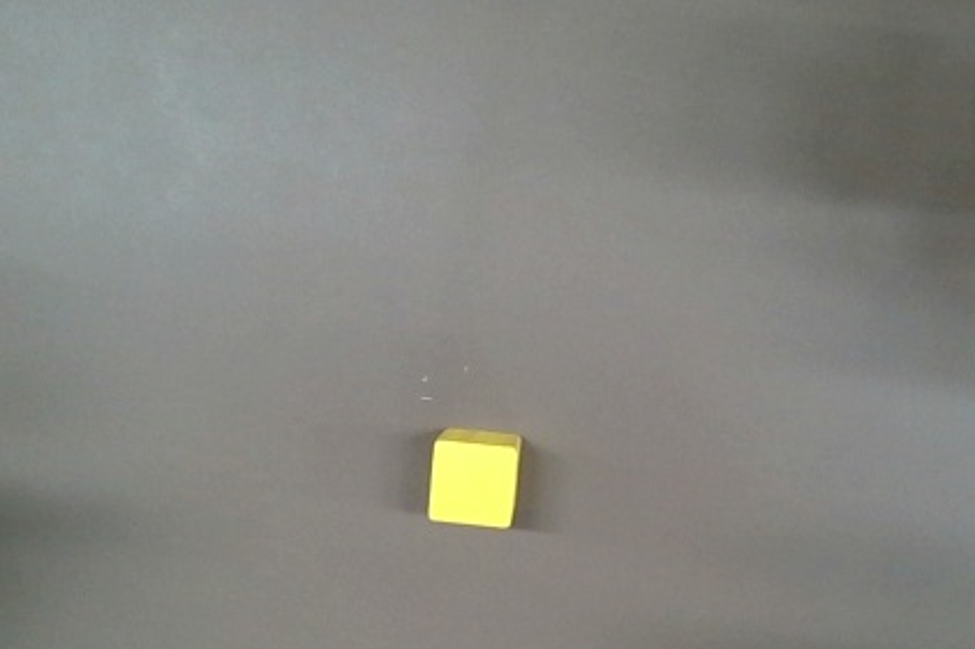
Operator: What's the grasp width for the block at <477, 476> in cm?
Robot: 5.4
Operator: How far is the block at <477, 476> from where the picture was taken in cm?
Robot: 52.4
